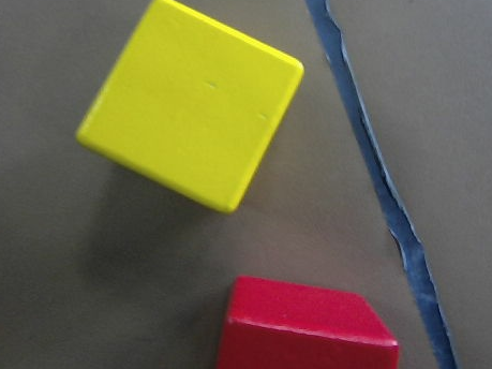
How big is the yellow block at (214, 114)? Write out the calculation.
Physical span ≈ 4.9 cm
Opposite edges: (115, 65), (269, 142)
Span in the image = √((269 - 115)² + (142 - 65)²) = 172 px
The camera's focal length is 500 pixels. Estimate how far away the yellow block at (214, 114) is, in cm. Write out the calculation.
Distance from the camera = focal length · physical span / span in the image = 500 · 4.9 / 172 = 14.2 cm
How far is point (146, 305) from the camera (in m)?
0.184
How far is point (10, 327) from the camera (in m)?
0.181
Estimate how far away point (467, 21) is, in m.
0.201
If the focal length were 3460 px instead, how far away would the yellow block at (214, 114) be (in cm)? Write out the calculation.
Distance from the camera = focal length · physical span / span in the image = 3460 · 4.9 / 172 = 98.6 cm
